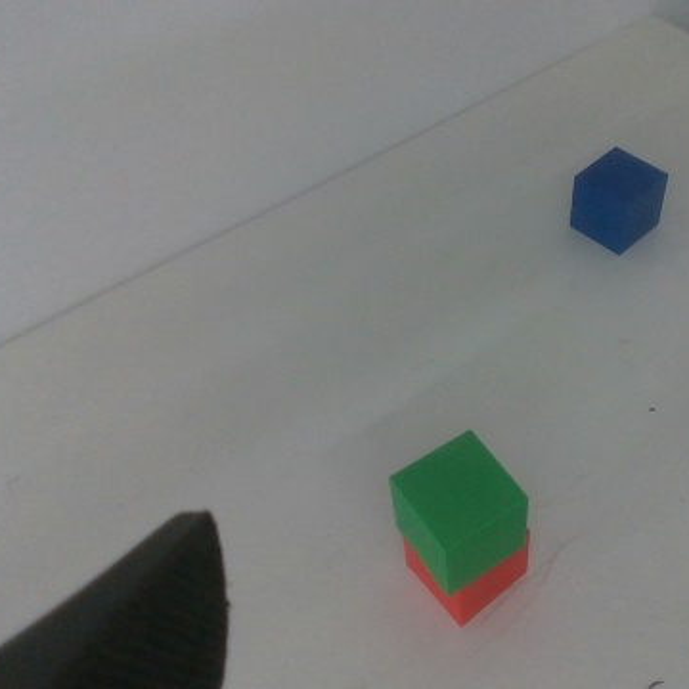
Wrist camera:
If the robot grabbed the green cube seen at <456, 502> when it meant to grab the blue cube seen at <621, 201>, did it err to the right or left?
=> Left.
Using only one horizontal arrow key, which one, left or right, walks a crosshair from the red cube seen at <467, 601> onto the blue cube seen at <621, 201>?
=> Right.
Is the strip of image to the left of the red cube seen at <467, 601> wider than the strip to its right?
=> Yes.
